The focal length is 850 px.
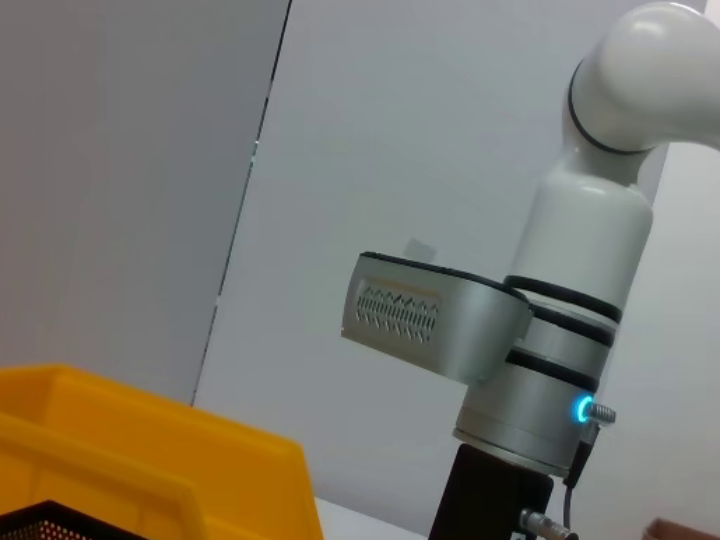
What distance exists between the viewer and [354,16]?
0.882m

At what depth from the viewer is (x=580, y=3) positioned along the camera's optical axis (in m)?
0.831

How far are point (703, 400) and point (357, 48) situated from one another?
2.060 meters

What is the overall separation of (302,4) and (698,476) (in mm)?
2168

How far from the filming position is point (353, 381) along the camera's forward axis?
863 mm

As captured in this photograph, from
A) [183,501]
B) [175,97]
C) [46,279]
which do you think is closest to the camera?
[183,501]

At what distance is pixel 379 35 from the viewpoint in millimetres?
874

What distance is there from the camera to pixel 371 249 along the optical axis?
0.866 m

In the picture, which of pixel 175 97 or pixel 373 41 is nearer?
pixel 175 97

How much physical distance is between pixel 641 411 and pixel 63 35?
2.344 m

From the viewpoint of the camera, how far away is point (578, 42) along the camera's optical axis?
2.723ft

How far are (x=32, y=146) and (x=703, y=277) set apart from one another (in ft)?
7.683

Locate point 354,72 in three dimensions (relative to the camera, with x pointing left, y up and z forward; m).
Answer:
(0.006, 0.202, 0.879)

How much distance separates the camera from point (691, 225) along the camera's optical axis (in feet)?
8.452

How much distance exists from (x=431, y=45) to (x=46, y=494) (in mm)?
605

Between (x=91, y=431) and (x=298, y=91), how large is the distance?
0.468 metres

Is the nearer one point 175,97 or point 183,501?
point 183,501

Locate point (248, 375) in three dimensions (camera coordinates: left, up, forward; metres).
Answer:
(0.117, -0.111, 0.888)

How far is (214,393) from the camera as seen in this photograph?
895mm

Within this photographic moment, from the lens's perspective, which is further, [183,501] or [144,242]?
[144,242]

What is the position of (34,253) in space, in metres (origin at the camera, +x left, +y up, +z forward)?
(0.230, 0.011, 0.601)

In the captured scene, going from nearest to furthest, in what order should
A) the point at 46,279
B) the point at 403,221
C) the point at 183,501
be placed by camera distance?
the point at 183,501 → the point at 46,279 → the point at 403,221

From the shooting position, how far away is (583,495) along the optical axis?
103.40 inches
